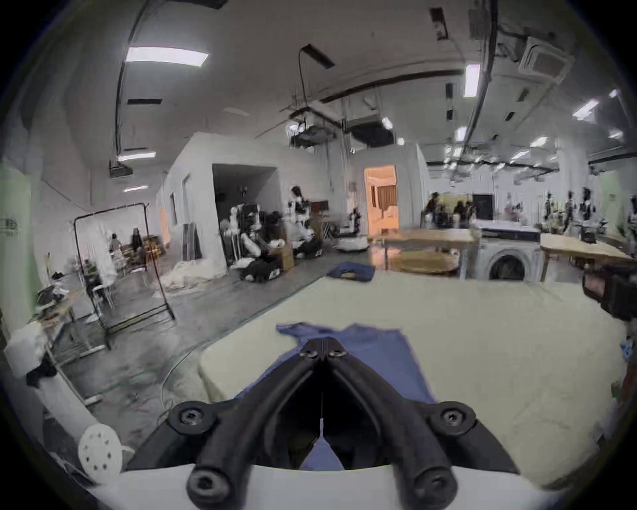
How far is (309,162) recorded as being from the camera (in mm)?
5748

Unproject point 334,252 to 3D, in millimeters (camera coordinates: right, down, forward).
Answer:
(360, -63, 4315)

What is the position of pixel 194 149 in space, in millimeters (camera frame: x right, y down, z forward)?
(-2621, -2229, 3019)

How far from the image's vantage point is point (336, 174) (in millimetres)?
6059

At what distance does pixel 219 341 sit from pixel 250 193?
5761mm

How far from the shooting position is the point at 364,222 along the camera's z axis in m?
6.774

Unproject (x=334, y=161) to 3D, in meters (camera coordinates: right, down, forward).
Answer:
(0.549, -3.223, 5.960)

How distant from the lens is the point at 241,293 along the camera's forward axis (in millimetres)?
2581

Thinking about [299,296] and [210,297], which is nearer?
[299,296]

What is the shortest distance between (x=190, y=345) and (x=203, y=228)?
2.673m

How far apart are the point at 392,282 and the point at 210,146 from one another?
435.8 cm

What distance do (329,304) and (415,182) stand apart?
6099mm

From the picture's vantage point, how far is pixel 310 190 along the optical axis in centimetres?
580.1

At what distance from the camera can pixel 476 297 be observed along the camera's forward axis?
69.5cm

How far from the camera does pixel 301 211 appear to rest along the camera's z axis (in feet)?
12.798

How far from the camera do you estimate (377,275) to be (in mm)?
1162

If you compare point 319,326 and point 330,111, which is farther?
point 330,111

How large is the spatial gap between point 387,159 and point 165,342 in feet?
23.493

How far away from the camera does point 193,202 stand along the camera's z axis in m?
3.362

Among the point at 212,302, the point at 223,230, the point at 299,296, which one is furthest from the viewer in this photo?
the point at 223,230

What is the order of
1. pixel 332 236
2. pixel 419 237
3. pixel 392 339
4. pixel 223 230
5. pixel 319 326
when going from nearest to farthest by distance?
pixel 392 339 → pixel 319 326 → pixel 419 237 → pixel 223 230 → pixel 332 236

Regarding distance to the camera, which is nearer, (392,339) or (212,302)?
(392,339)

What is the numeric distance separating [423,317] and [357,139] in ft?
18.985
